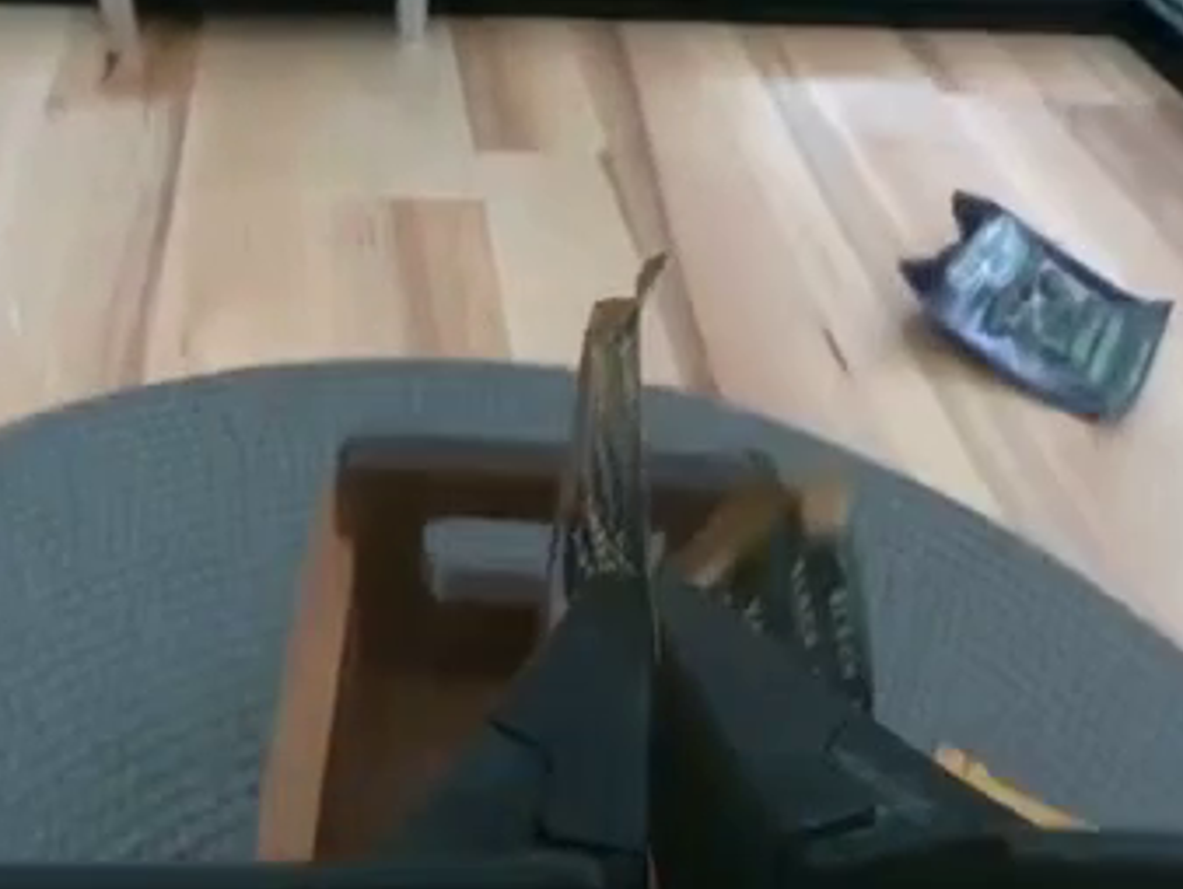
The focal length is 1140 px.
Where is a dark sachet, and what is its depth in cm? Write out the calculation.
Position in the image: (1023, 306)
Endpoints: (940, 256), (1146, 375)
Span in the image = √((1146 − 940)² + (375 − 256)²) = 238 px
True span ≈ 6.6 cm
Depth = focal length × true span / span in the image = 1140 × 6.6 / 238 = 31.6 cm
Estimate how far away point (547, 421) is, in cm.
27.9
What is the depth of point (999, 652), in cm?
24.0
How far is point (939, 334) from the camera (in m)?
0.325
